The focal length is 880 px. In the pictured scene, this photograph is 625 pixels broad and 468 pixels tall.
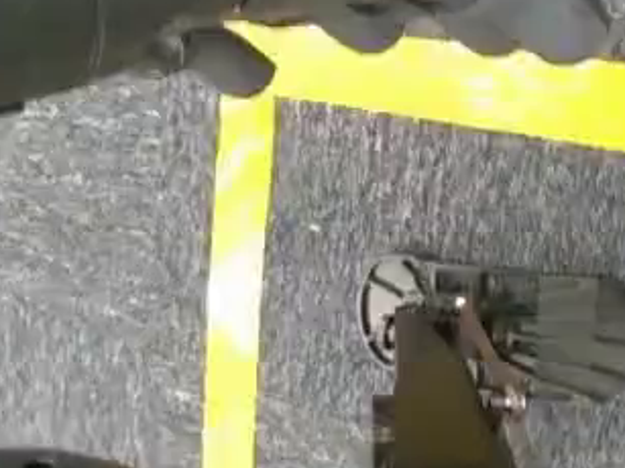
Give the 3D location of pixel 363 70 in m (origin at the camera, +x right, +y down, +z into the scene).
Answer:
(0.038, -0.118, 0.642)

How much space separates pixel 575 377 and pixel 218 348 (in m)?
0.324

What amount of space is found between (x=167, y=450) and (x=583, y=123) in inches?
19.52

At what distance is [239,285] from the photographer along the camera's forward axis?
2.440 feet

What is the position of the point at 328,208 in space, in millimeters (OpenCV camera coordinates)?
(14, -19, 680)

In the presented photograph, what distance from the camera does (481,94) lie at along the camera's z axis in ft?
1.957

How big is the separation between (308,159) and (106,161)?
21.3 cm

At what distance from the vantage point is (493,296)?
600 mm

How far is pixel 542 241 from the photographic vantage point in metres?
0.589

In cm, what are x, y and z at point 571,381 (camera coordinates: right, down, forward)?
(17.7, 10.1, 57.8)

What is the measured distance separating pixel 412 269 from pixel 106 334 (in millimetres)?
342

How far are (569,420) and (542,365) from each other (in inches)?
1.89

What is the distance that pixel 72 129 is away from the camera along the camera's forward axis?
81.4cm

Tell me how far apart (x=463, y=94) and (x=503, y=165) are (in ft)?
0.186

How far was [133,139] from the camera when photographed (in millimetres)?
777

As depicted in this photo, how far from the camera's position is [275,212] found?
71.0 centimetres

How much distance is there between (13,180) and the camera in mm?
870

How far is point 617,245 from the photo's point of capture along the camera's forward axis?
562 mm
